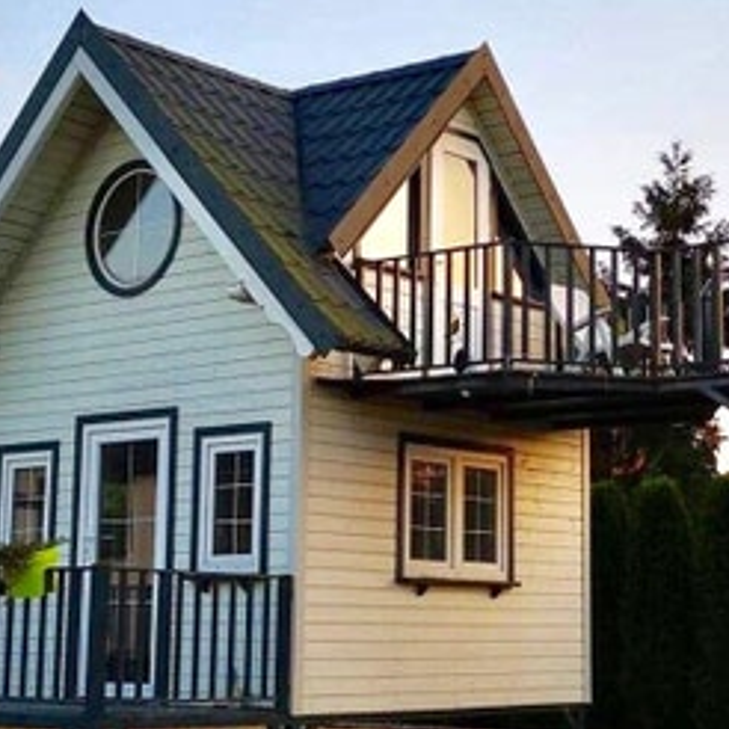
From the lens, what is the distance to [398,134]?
15.5m

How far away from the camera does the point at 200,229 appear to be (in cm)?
1446

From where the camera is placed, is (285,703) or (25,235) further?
(25,235)

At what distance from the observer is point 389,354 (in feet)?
46.3

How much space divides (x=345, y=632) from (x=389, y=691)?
77 cm

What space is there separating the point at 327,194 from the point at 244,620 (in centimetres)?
388

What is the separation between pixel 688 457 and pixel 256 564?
80.7ft

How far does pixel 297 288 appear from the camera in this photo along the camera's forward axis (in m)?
13.5

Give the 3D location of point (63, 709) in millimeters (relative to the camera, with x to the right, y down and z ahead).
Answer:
(-2123, 2440, 12658)

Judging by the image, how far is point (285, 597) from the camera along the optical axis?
13680 millimetres

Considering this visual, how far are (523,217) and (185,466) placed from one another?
469 centimetres

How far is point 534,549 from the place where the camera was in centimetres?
1669

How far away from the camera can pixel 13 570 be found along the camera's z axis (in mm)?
13228

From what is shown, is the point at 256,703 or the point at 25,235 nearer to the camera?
the point at 256,703

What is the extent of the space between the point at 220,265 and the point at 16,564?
308 centimetres

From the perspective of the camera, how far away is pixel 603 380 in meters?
13.7

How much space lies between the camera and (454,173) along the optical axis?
656 inches

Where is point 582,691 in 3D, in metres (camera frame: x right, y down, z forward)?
(2.10, 3.15, 17.02)

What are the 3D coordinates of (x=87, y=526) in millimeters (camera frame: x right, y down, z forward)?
(-2400, 1400, 15502)

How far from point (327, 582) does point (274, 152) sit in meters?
4.15
